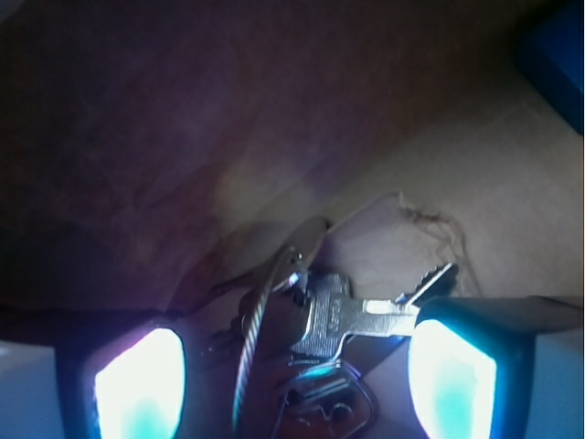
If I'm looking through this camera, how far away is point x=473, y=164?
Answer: The depth is 8.4cm.
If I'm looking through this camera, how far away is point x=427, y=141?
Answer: The depth is 9.1cm.
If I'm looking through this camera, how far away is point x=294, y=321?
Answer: The depth is 9.1cm.
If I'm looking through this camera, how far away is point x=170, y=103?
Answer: The depth is 6.6cm.
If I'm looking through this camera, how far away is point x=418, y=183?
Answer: The depth is 8.9cm.
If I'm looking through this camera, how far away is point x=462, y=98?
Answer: The depth is 8.7cm.
